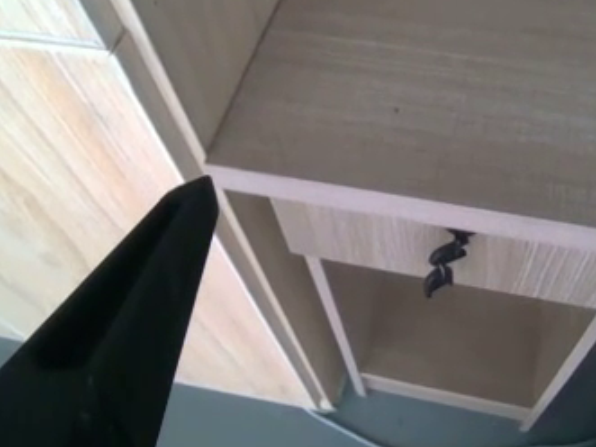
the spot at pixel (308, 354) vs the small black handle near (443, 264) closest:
the small black handle near (443, 264)
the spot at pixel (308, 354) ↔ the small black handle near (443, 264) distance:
40.6 cm
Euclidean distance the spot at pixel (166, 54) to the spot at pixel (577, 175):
26.6 cm
